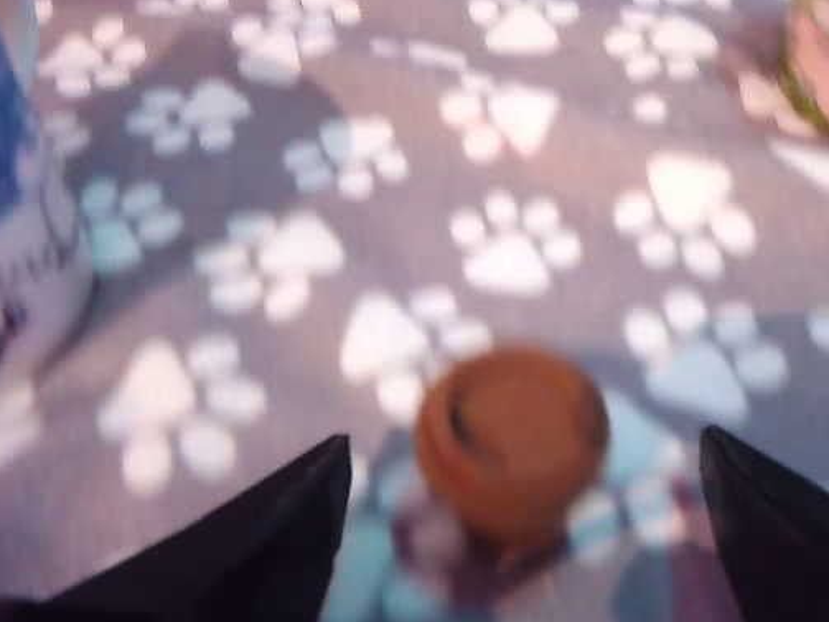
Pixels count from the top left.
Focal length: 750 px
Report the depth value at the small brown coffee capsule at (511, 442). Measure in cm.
roughly 11.0 cm

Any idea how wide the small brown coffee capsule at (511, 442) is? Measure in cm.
roughly 2.7 cm

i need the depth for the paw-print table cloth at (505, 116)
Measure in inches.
roughly 7.7 in

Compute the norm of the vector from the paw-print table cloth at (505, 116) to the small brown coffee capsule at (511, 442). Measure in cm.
roughly 10.8 cm

